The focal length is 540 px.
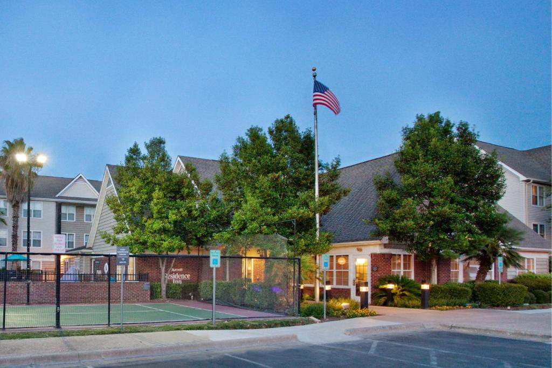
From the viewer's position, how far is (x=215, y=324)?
16156 millimetres

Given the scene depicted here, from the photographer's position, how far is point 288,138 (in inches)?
955

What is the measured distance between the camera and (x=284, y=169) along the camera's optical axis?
2369 cm

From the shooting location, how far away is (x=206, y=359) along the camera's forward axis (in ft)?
38.3

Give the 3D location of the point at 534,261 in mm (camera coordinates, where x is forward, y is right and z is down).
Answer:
(33000, 15867, 4765)

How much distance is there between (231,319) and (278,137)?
31.7 ft

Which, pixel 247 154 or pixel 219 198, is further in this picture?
pixel 219 198

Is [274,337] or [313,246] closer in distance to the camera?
[274,337]

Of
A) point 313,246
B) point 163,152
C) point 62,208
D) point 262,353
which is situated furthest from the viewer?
point 62,208

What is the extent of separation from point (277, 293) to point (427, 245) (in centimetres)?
790

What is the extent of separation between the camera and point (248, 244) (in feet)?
76.9

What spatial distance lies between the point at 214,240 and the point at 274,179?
5.86 metres

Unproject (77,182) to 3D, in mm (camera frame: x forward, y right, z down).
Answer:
(49500, -18241, -149)

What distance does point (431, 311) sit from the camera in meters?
22.1

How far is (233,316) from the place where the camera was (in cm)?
1856

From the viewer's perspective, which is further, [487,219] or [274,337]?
[487,219]

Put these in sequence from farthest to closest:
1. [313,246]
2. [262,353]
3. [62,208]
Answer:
[62,208], [313,246], [262,353]

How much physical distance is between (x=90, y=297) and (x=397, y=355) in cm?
1579

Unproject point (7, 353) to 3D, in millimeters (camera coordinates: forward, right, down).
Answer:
(11336, -5655, 3569)

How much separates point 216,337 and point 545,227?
3120 cm

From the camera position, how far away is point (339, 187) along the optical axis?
24734 millimetres

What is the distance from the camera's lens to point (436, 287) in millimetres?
24078

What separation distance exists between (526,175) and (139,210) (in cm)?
2543
